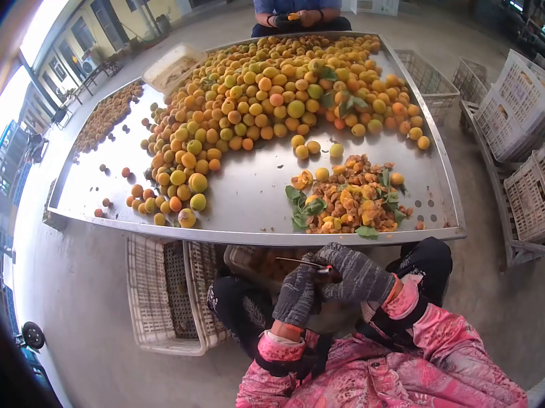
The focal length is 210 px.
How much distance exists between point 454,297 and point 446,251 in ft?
2.01

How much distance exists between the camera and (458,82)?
2.764 ft

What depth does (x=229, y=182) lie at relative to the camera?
56.4 centimetres

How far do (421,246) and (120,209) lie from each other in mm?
915

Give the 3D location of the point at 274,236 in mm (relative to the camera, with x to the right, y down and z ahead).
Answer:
(4, 67, 420)

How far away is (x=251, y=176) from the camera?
55.8cm

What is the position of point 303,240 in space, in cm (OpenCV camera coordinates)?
(6.0, 7.3, 40.6)

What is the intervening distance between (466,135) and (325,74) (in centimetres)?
96.5

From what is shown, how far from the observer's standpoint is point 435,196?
42.0 centimetres

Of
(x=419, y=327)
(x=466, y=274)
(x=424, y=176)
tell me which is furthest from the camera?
(x=466, y=274)

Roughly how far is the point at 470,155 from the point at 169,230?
1.34 meters

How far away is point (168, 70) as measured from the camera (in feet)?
2.79

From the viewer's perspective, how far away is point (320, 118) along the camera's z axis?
58.2 centimetres

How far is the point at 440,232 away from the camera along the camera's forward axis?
0.33 m

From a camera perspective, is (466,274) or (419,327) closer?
(419,327)

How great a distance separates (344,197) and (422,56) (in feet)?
5.61

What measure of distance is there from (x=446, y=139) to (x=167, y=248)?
158.1 centimetres

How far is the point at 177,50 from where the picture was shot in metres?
0.82

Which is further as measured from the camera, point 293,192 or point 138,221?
point 138,221

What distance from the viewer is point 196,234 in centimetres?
47.6

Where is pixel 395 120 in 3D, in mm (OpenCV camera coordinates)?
(355, -245, 500)

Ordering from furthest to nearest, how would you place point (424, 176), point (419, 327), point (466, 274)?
point (466, 274) > point (424, 176) > point (419, 327)

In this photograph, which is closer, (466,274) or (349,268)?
(349,268)
